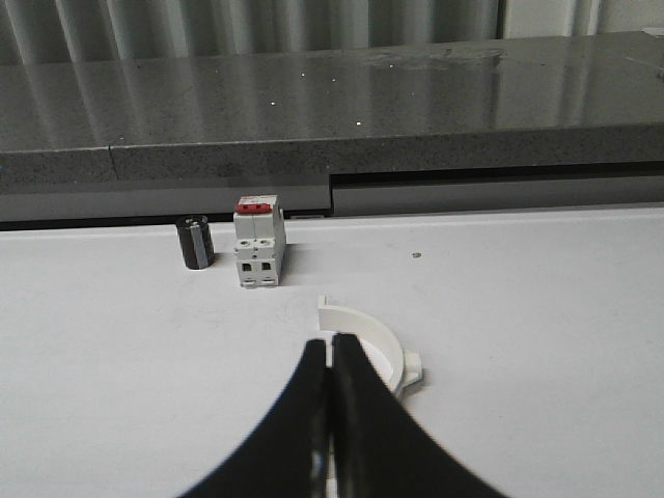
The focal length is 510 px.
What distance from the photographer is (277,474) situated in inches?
2.55

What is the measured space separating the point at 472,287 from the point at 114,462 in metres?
0.30

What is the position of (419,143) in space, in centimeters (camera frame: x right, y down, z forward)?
(9.2, -9.5, 51.9)

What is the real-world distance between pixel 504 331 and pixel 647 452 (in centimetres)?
12.1

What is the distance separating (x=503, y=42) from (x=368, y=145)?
597 mm

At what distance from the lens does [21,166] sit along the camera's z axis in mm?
550

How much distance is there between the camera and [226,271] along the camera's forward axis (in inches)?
19.42

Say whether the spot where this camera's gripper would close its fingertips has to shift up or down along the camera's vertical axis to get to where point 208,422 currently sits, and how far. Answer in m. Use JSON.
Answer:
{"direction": "down", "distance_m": 0.088}

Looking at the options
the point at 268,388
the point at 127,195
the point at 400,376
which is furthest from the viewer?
the point at 127,195

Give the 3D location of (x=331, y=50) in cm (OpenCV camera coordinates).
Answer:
(0.5, -36.2, 99.5)

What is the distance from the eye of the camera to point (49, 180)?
0.56 metres

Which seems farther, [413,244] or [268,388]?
[413,244]

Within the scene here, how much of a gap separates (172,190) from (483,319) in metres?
0.36

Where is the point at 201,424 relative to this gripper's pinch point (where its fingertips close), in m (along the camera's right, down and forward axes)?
(-0.085, 0.089, 0.214)

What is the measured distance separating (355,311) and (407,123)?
0.25 meters

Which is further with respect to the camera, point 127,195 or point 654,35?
point 654,35

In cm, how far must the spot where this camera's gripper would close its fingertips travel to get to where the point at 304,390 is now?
3.0

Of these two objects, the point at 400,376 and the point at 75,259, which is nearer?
the point at 400,376

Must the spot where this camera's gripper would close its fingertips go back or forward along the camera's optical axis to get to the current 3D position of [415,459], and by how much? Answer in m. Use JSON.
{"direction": "back", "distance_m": 0.049}

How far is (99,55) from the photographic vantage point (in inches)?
41.73

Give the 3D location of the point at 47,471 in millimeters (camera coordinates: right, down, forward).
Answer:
(-167, 139, 306)

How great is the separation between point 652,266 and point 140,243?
0.50 metres

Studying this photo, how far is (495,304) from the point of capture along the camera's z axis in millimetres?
422

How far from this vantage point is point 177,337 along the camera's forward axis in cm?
41.0

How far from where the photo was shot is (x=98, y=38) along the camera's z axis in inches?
41.20

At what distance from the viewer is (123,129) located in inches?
23.37

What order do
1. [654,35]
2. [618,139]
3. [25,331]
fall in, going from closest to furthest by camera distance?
1. [25,331]
2. [618,139]
3. [654,35]
